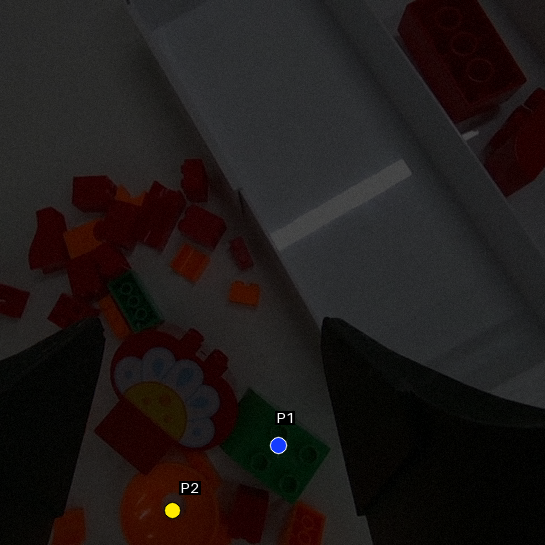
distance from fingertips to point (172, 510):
12 cm.
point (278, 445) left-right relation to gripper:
Right.
